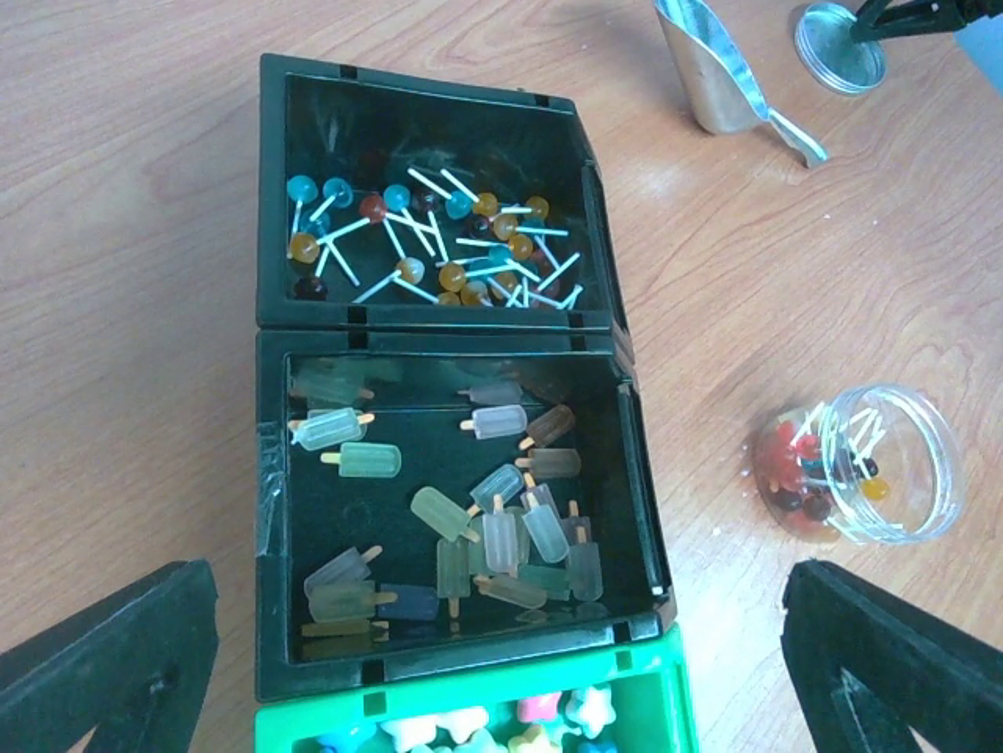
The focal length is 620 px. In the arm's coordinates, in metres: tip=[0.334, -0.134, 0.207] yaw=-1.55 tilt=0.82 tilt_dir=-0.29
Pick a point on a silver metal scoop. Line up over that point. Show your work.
Silver metal scoop: at (718, 82)
Spot straight below the gripper: (365, 597)
Offset right in the picture ≈ 0.192 m
Offset up in the picture ≈ 0.305 m
Picture right, in the arm's axes = (cos(yaw), sin(yaw)) = (cos(-1.55), sin(-1.55)) = (0.021, -1.000)
Picture up, in the arm's axes = (-sin(yaw), cos(yaw)) = (1.000, 0.021)
Move = offset right * picture right + offset up * picture up = 0.192 * (0.021, -1.000) + 0.305 * (1.000, 0.021) = (0.309, -0.186) m
New position = tip + move = (0.334, -0.134) + (0.309, -0.186) = (0.643, -0.320) m
Distance to move = sqrt(0.309^2 + (-0.186)^2) = 0.361 m
Already lined up (within 0.02 m)? 0.361 >= 0.02, so no
